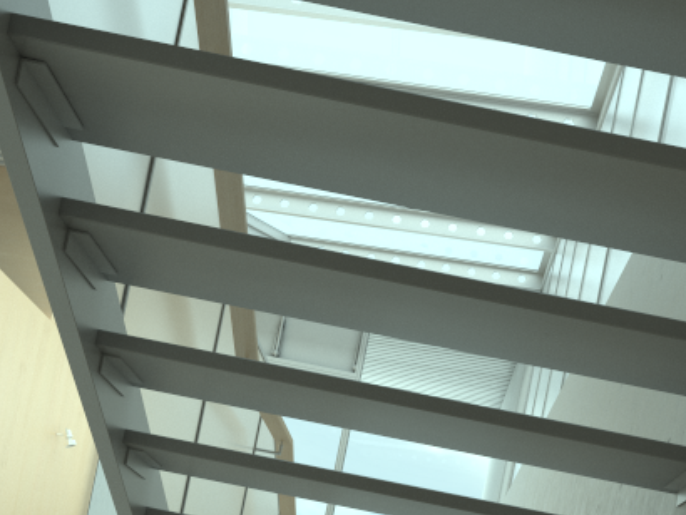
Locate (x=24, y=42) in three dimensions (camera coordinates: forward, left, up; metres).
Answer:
(2.70, 0.55, 0.35)

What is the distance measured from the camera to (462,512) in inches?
153

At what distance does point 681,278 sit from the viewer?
15.5ft

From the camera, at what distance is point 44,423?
1451 centimetres

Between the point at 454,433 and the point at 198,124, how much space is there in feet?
3.82

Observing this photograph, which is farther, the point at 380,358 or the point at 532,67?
the point at 380,358

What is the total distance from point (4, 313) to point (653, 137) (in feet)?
23.9

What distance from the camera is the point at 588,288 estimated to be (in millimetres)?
9520

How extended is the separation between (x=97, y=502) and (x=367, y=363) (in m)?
3.57

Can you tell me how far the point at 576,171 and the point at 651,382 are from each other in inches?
33.9

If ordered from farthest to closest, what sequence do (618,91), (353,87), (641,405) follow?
(618,91), (641,405), (353,87)

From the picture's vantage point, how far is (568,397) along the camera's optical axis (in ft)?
28.6

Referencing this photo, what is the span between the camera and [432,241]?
55.1ft

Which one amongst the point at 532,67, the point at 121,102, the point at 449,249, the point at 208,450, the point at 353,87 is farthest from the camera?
the point at 449,249

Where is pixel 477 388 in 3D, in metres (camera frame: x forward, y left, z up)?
(16.94, -1.58, -1.52)

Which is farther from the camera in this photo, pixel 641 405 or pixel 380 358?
pixel 380 358

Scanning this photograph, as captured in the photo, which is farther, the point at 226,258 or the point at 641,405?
the point at 641,405

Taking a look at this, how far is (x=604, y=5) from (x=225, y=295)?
1315 millimetres

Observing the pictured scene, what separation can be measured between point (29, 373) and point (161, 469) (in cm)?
978

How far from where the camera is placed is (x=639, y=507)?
445cm

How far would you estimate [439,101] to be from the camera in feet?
8.57

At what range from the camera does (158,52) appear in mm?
2656

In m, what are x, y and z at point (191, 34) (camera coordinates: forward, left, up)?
(4.18, 0.40, 0.57)
